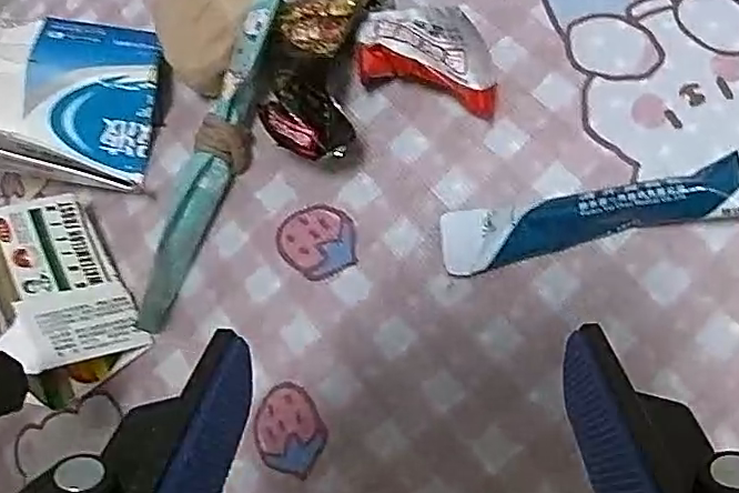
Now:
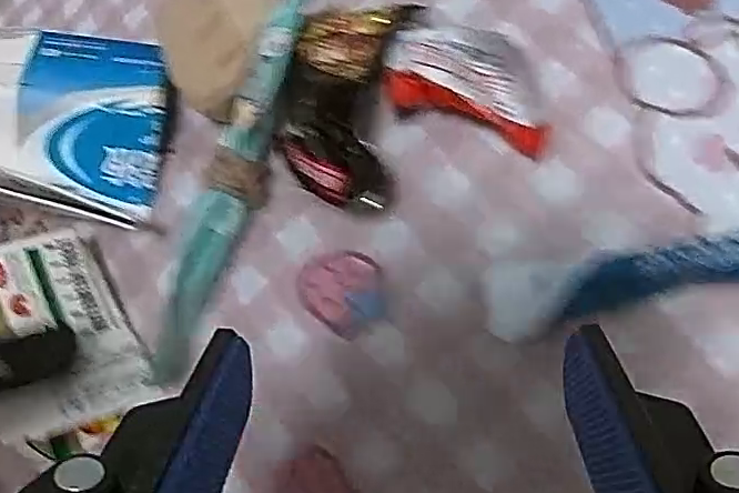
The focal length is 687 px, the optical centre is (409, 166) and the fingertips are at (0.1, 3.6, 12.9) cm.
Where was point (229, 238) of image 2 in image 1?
[214, 199]
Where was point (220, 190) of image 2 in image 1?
[207, 151]
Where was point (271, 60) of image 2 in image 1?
[255, 38]
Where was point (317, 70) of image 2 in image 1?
[296, 47]
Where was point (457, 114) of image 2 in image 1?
[418, 82]
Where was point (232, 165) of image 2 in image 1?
[219, 130]
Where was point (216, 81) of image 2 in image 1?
[207, 58]
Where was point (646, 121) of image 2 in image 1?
[589, 86]
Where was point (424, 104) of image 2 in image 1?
[389, 75]
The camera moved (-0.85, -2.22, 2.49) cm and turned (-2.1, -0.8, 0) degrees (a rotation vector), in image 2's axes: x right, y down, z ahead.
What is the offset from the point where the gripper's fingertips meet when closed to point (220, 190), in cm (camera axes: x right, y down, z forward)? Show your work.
In image 1: (207, 151)
Lens distortion: small
With the camera's turn undone = (207, 151) rotated by (2.1, 0.8, 0) degrees = (217, 126)
Disparity in y = 126 - 190 = -64 px
Pixels from centre = 126 - 166 = -40 px
Depth = (focal length * move down - pixels from centre * move ahead) / disparity = (687 * (-2.22) - (-40) * 2.49) / (-64) = (-1525.14 - (-99.6)) / (-64) = -1425.54 / (-64) = 22.3 cm
Right of the camera ≈ -6.3 cm
Down from the camera ≈ 0.8 cm
Offset = (right, down, depth) - fingertips = (-6.3, 0.8, 22.3) - (0.1, 3.6, 12.9) = (-6.4, -2.8, 9.4) cm
Between the fingers? no
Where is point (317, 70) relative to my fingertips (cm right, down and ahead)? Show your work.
In image 1: (296, 47)
Lens distortion: small
With the camera's turn undone = (296, 47) rotated by (2.1, 0.8, 0) degrees = (305, 21)
Disparity in y = 21 - 70 = -49 px
Pixels from centre = 21 - 166 = -145 px
Depth = (focal length * move down - pixels from centre * move ahead) / disparity = (687 * (-2.22) - (-145) * 2.49) / (-49) = (-1525.14 - (-361.05)) / (-49) = -1164.09 / (-49) = 23.8 cm
Right of the camera = (x - centre x) * depth / focal length = (317 - 409) * 23.8 / 687 = -3.2 cm
Down from the camera = (y - centre y) * depth / focal length = (70 - 166) * 23.8 / 687 = -3.3 cm
Offset = (right, down, depth) - fingertips = (-3.2, -3.3, 23.8) - (0.1, 3.6, 12.9) = (-3.3, -6.9, 10.9) cm
Between the fingers? no
